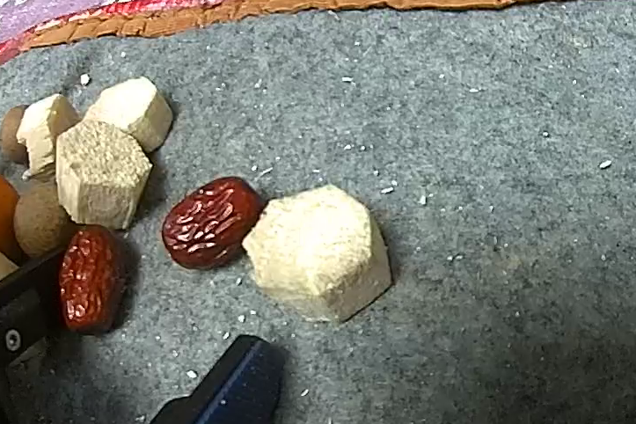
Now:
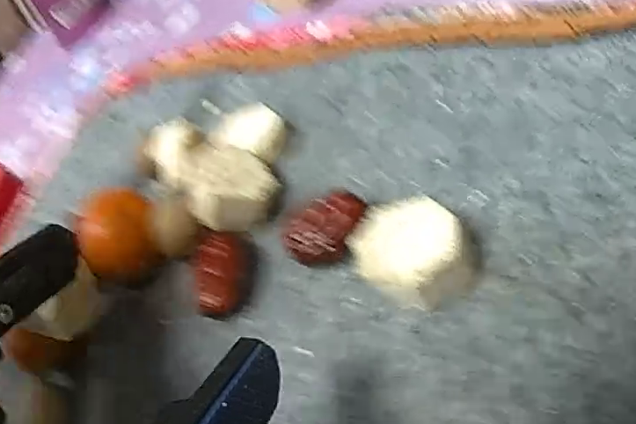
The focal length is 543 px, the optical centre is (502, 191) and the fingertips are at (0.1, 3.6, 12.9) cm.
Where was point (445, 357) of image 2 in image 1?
[361, 380]
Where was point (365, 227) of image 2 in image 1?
[260, 222]
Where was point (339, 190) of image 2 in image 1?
[228, 177]
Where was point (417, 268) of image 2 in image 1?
[322, 273]
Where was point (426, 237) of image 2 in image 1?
[332, 234]
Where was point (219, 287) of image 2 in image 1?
[85, 293]
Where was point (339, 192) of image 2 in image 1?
[227, 179]
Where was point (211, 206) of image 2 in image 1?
[79, 196]
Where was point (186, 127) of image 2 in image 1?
[60, 105]
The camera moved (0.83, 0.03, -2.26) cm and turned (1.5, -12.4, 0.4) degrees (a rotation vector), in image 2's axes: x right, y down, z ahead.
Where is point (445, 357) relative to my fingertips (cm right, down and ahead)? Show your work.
Match in image 1: (361, 380)
Lens distortion: too large to triangulate
Depth by eye ≈ 12.7 cm
Right of the camera = (x - centre x) * depth / focal length = (445 - 502) * 12.7 / 543 = -1.3 cm
Down from the camera = (y - centre y) * depth / focal length = (357 - 191) * 12.7 / 543 = 3.9 cm
Offset = (right, down, depth) - fingertips = (-1.3, 3.9, 12.7) - (0.1, 3.6, 12.9) = (-1.4, 0.3, -0.2) cm
Would closing now pinch that exact spot? yes
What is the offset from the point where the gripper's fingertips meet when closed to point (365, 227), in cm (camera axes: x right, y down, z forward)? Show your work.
Match in image 1: (260, 222)
Lens distortion: too large to triangulate
Depth by eye ≈ 13.4 cm
Right of the camera = (x - centre x) * depth / focal length = (365 - 502) * 13.4 / 543 = -3.4 cm
Down from the camera = (y - centre y) * depth / focal length = (227 - 191) * 13.4 / 543 = 0.9 cm
Offset = (right, down, depth) - fingertips = (-3.4, 0.9, 13.4) - (0.1, 3.6, 12.9) = (-3.5, -2.7, 0.5) cm
Would closing now pinch that exact spot? no
